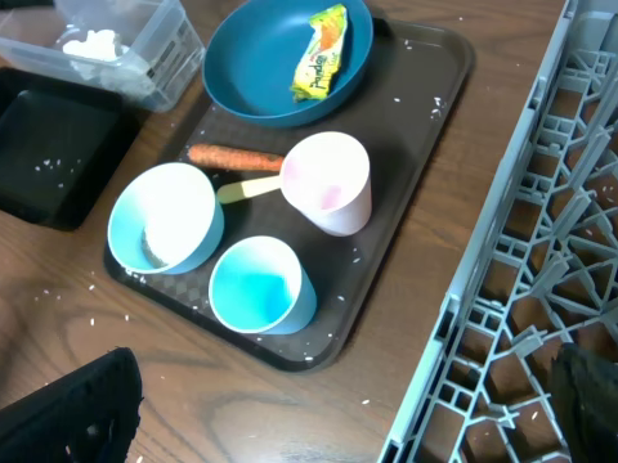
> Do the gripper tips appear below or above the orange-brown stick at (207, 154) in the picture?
Below.
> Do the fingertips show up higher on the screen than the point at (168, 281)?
No.
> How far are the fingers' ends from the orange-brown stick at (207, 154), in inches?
16.1 inches.
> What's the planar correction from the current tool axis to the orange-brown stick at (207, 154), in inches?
5.7 inches to the left; 1.8 inches down.
